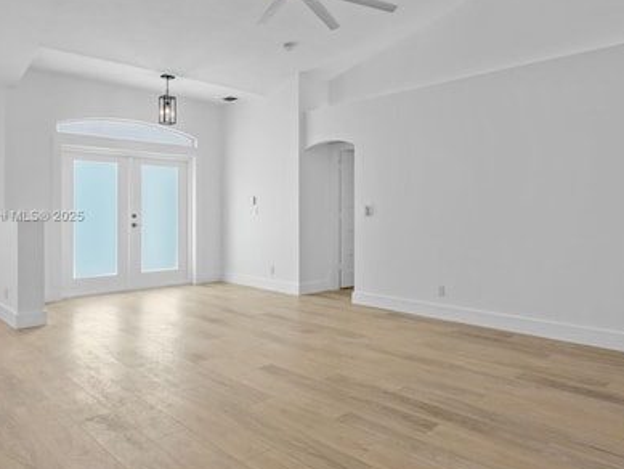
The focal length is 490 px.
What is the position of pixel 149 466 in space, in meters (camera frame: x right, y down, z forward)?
(-0.76, 1.12, 2.57)

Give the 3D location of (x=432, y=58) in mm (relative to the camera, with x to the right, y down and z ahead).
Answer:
(1416, -2064, 5521)

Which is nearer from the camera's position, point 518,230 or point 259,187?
point 518,230

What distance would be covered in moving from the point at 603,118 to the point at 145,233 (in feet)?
22.2

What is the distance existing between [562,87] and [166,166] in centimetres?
625

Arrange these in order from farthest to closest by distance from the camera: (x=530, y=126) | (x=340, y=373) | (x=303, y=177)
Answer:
(x=303, y=177) > (x=530, y=126) > (x=340, y=373)

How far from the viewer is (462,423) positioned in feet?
9.12

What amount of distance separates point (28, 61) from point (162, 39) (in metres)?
1.48

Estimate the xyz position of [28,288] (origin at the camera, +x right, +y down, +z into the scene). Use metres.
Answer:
(-2.92, 0.55, 5.73)

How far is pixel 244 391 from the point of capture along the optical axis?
351 cm

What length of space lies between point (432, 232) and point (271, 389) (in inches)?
111

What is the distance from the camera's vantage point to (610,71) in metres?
3.93

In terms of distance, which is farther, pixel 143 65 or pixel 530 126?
pixel 143 65

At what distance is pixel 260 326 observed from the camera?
5384 millimetres

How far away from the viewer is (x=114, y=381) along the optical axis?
3.86 meters

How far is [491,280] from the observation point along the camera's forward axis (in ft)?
16.2

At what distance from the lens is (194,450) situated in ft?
8.85

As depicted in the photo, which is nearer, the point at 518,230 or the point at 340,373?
the point at 340,373

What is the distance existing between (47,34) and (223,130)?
3.77 metres

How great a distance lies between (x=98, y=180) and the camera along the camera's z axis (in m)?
7.77

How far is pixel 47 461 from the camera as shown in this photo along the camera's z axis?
2692mm

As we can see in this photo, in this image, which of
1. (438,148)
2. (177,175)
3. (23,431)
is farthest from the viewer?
(177,175)

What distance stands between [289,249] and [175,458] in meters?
4.86
